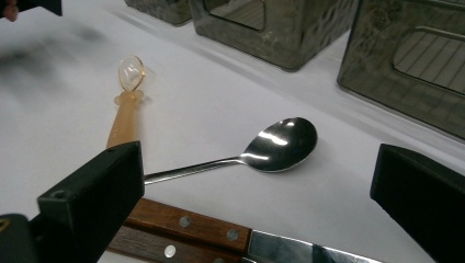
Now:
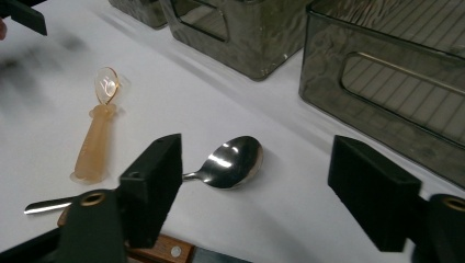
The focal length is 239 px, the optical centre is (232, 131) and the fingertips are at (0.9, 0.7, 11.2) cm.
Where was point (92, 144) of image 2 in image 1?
[122, 128]
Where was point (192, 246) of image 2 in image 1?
[249, 229]
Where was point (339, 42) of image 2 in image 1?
[396, 18]
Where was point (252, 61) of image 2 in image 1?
[287, 51]
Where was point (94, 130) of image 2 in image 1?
[123, 116]
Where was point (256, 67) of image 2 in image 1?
[290, 57]
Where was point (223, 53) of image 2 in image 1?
[254, 44]
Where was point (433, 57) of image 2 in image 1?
out of view
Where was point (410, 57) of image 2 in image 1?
out of view
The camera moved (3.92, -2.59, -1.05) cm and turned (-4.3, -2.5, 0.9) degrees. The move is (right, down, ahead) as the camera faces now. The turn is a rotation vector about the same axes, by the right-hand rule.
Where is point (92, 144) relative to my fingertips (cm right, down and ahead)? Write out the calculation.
In image 1: (122, 128)
Lens distortion: small
With the camera's turn undone = (122, 128) rotated by (4.3, 2.5, -0.9) degrees = (134, 112)
Disparity in x = 134 − 92 = 42 px
Pixels from centre = 134 − 232 = -98 px
Depth = (focal length × move right − pixels from centre × move ahead) / disparity = (239 × 3.92 − (-98) × (-1.05)) / 42 = (936.88 − 102.9) / 42 = 833.98 / 42 = 19.9 cm
Right of the camera = (x − centre x) × depth / focal length = (92 − 232) × 19.9 / 239 = -11.7 cm
Down from the camera = (y − centre y) × depth / focal length = (144 − 131) × 19.9 / 239 = 1.1 cm
From the fingertips = (right, down, depth) − fingertips = (-11.7, 1.1, 19.9) − (0.9, 0.7, 11.2) = (-12.6, 0.4, 8.7) cm
Between the fingers? no
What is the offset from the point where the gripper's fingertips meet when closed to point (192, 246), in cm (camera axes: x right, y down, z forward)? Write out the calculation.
In image 1: (249, 229)
Lens distortion: small
With the camera's turn undone = (249, 229) rotated by (4.3, 2.5, -0.9) degrees = (260, 209)
Disparity in x = 260 − 192 = 68 px
Pixels from centre = 260 − 232 = 28 px
Depth = (focal length × move right − pixels from centre × move ahead) / disparity = (239 × 3.92 − 28 × (-1.05)) / 68 = (936.88 − (-29.4)) / 68 = 966.28 / 68 = 14.2 cm
Right of the camera = (x − centre x) × depth / focal length = (192 − 232) × 14.2 / 239 = -2.4 cm
Down from the camera = (y − centre y) × depth / focal length = (246 − 131) × 14.2 / 239 = 6.8 cm
From the fingertips = (right, down, depth) − fingertips = (-2.4, 6.8, 14.2) − (0.9, 0.7, 11.2) = (-3.3, 6.1, 3.0) cm
Between the fingers? no
